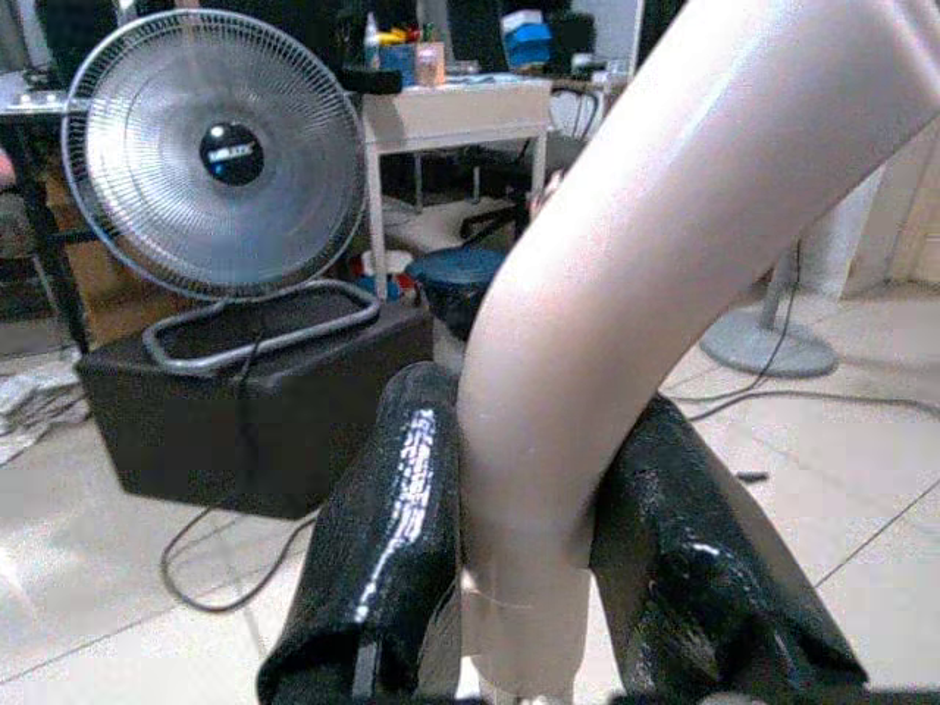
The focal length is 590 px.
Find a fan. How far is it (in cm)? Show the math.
Location: (213, 162)
Edge pixels: (89, 223), (360, 135)
Span in the image = √((360 − 89)² + (223 − 135)²) = 285 px
Real span ≈ 41.6 cm
Distance = focal length × real span ÷ span in the image = 590 × 41.6 ÷ 285 = 86.1 cm
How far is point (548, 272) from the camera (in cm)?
6.5
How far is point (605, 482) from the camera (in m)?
0.073
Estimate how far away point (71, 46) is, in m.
1.062
